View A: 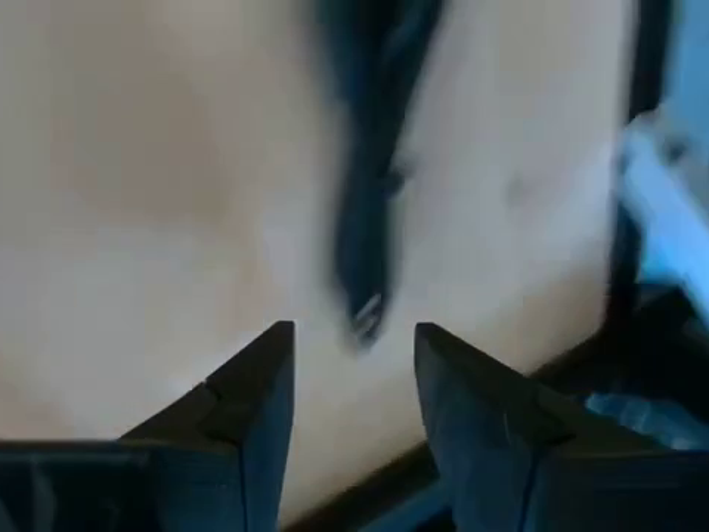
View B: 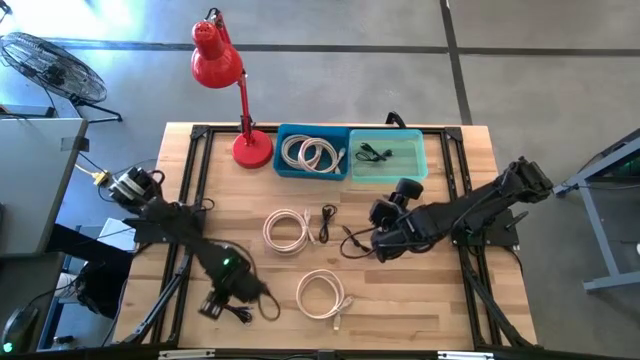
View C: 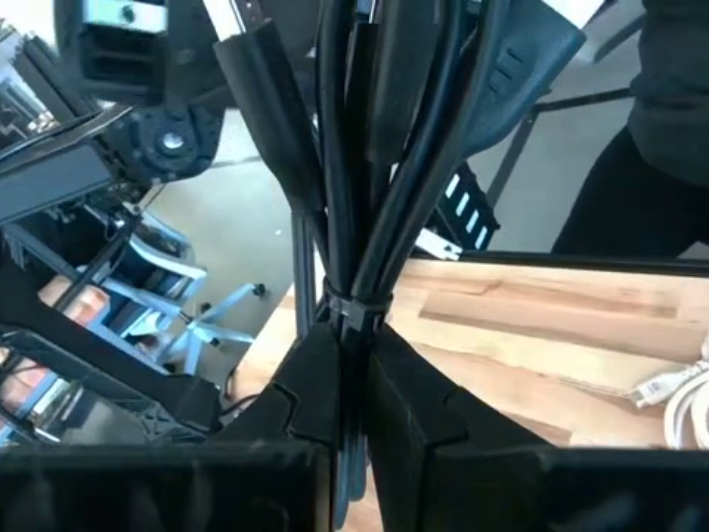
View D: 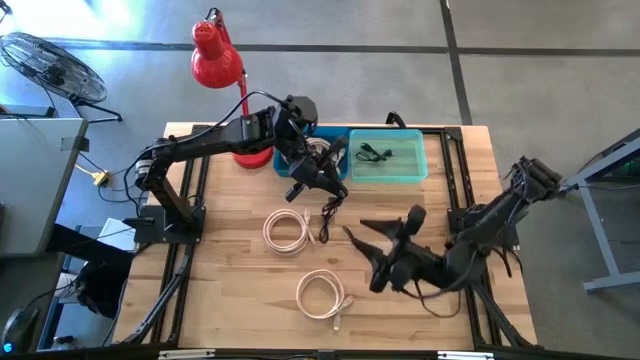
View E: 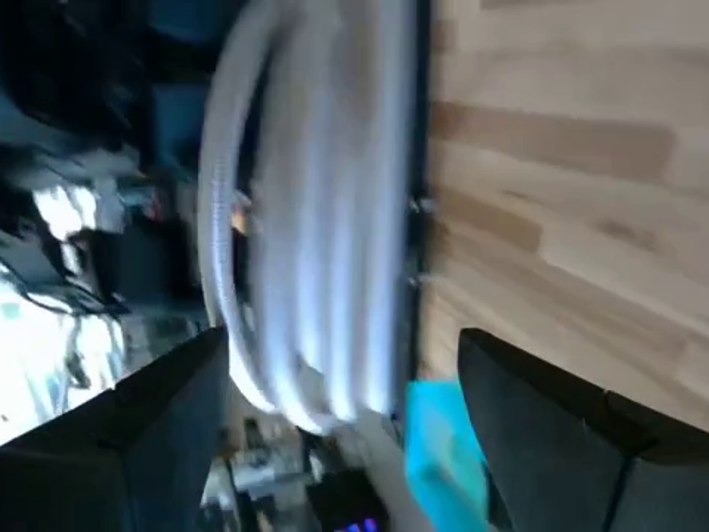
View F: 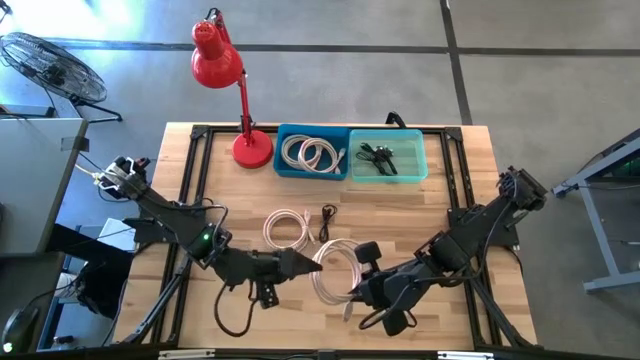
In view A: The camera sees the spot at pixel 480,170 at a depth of 17.0cm.
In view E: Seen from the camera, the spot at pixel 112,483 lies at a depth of 5.1cm.
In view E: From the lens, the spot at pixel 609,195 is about 39.4cm away.
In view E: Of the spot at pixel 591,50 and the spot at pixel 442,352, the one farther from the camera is the spot at pixel 442,352.
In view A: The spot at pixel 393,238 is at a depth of 16.5cm.
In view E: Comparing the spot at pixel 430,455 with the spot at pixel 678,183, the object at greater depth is the spot at pixel 430,455.
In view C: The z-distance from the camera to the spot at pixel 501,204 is 225.0cm.
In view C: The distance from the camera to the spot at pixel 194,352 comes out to 220.5cm.
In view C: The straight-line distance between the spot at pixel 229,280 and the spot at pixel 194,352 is 53.1cm.
